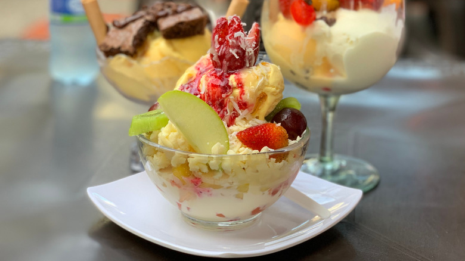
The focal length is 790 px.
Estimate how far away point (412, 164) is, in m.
0.737
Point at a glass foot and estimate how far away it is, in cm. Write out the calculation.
Pixel: (220, 224)
Edges: (184, 220), (253, 223)
Span in pixels = sqrt((253 - 184)^2 + (223 - 220)^2) = 69 px
True span: about 4.9 cm
Distance from the camera = focal length * true span / span in pixels = 790 * 4.9 / 69 = 56.1 cm
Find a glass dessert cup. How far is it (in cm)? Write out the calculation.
Pixel: (221, 182)
Edges: (152, 180), (293, 180)
Span in pixels = 293 - 152 = 141 px
True span: about 9.6 cm
Distance from the camera = focal length * true span / span in pixels = 790 * 9.6 / 141 = 53.8 cm
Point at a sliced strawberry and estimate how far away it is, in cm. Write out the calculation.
Pixel: (233, 45)
Edges: (230, 71), (236, 15)
Span in pixels = sqrt((236 - 230)^2 + (71 - 15)^2) = 56 px
True span: about 4.0 cm
Distance from the camera = focal length * true span / span in pixels = 790 * 4.0 / 56 = 56.4 cm
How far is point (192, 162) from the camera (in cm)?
51.7
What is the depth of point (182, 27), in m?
0.692
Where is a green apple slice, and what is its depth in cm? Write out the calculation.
Pixel: (195, 121)
Edges: (164, 93), (227, 150)
Span in pixels = sqrt((227 - 164)^2 + (150 - 93)^2) = 85 px
True span: about 5.7 cm
Distance from the camera = focal length * true span / span in pixels = 790 * 5.7 / 85 = 53.0 cm
